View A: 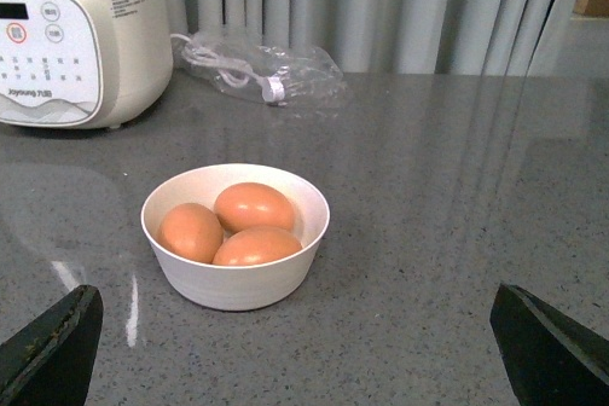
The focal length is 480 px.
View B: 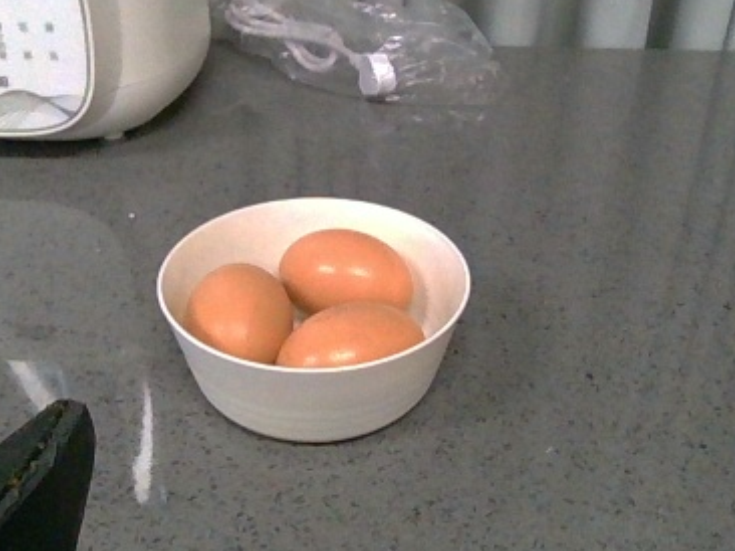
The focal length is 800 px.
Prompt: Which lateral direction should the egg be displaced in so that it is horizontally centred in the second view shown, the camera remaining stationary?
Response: right

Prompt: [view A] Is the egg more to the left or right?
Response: left

